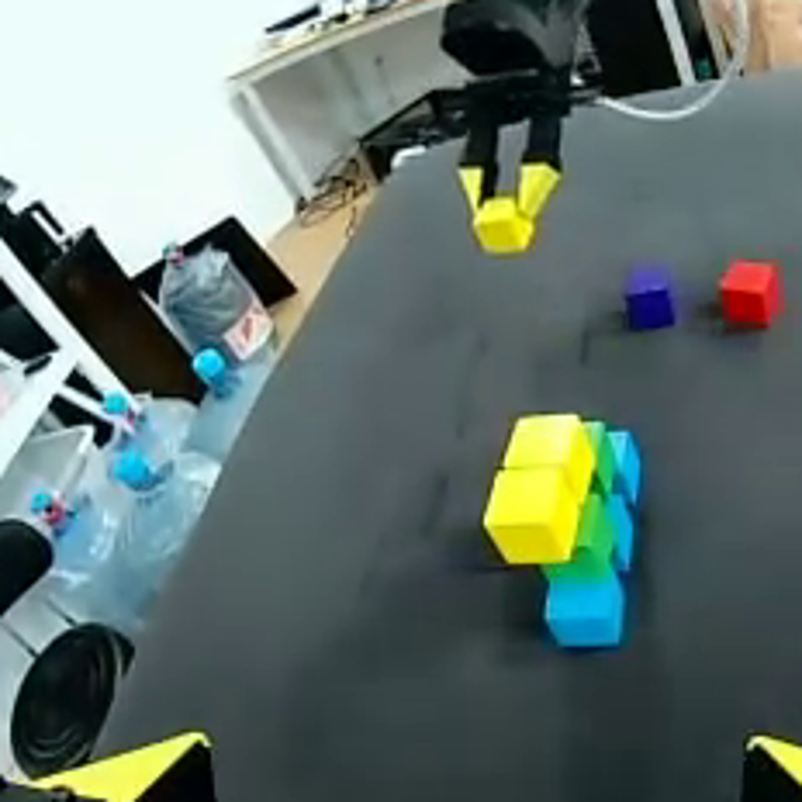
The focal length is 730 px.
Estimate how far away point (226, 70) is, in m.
2.513
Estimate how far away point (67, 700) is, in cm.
108.1
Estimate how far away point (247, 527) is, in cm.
51.9
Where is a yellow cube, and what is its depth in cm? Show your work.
Pixel: (534, 509)
Opposite edges: (485, 515), (579, 515)
Apparent size = 579 - 485 = 94 px
Physical size ≈ 4.0 cm
Distance = focal length · physical size / apparent size = 730 · 4.0 / 94 = 31.1 cm
